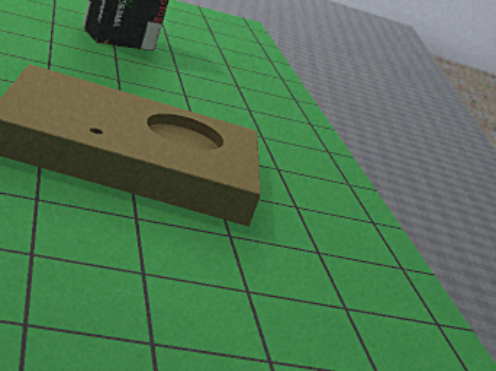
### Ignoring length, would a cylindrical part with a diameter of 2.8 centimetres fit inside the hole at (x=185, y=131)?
yes

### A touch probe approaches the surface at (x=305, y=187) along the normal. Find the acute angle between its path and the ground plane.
90°

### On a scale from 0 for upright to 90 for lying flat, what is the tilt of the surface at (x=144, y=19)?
0°

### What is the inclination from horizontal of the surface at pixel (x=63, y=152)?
90°

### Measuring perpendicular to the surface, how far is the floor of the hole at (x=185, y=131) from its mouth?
0.6 centimetres

